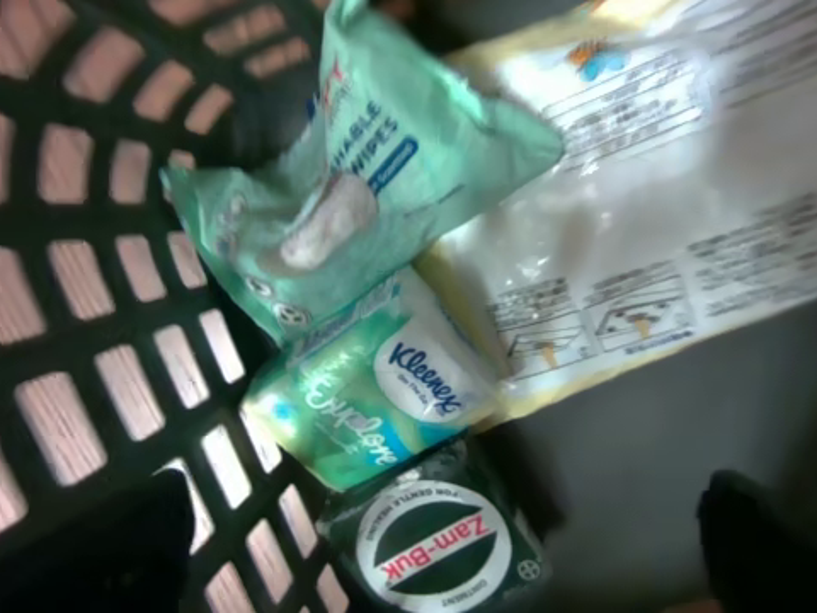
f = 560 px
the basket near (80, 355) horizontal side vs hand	Left.
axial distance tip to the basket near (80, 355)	48mm.
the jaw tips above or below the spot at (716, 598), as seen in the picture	Above.
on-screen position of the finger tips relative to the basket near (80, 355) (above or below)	Below.
